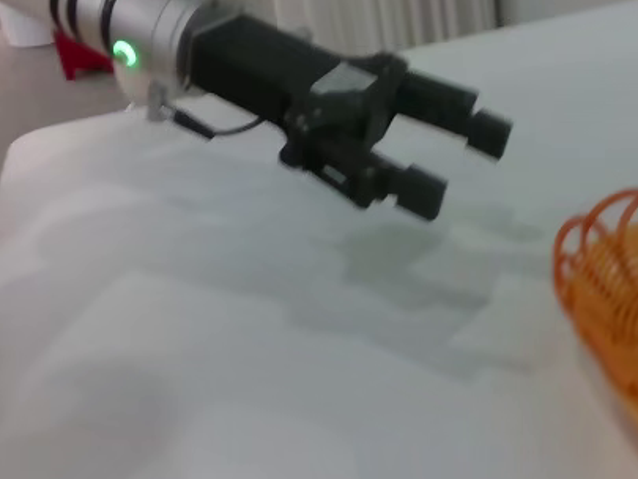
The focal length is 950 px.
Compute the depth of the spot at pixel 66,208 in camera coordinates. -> 64.1 centimeters
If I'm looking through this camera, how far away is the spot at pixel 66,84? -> 290.0 centimeters
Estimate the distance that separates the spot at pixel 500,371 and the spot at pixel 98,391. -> 18.7 centimeters
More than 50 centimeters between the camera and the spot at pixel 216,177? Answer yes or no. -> yes
